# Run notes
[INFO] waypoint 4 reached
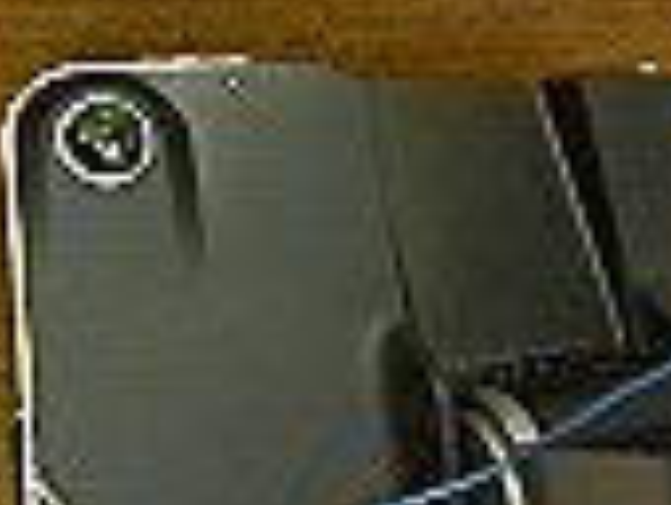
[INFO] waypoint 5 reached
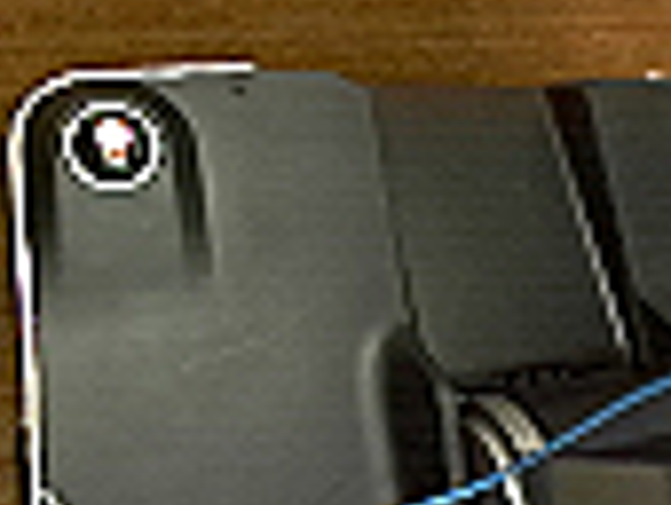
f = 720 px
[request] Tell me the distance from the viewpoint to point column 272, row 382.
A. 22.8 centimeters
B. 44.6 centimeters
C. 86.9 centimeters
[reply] B.
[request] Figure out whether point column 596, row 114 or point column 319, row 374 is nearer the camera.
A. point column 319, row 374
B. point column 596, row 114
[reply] A.
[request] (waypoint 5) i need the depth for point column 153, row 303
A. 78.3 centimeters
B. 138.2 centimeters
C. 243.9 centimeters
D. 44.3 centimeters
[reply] D.
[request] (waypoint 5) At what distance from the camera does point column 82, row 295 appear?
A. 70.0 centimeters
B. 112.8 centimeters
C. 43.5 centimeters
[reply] C.
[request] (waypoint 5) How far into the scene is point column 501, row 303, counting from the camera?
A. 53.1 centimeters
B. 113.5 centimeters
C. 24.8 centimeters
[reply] A.
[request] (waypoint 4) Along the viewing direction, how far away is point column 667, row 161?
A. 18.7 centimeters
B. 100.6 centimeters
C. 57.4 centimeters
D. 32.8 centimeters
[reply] C.
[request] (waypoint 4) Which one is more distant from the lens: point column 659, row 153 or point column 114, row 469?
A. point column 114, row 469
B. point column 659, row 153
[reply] B.
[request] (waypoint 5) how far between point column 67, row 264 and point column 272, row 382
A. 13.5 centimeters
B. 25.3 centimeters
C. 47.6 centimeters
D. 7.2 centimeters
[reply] A.
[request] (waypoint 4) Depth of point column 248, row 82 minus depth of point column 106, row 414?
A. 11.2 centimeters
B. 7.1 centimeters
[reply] B.
